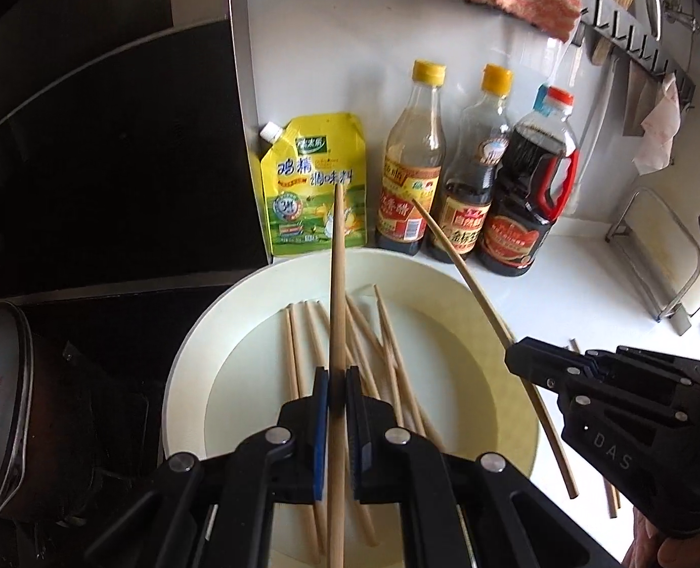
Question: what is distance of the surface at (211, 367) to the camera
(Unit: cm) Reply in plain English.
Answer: The surface at (211, 367) sits 24.8 cm from the camera.

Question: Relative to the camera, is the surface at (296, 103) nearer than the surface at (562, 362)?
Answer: no

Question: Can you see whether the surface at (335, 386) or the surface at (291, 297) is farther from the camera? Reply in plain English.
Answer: Between the surface at (335, 386) and the surface at (291, 297), the greater distance from the camera belongs to the surface at (291, 297).

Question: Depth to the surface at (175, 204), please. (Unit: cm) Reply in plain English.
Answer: The estimated depth of the surface at (175, 204) from the camera is 27.9 cm.

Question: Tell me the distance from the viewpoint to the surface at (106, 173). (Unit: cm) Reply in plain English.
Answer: The range from the camera to the surface at (106, 173) is 22.9 cm.

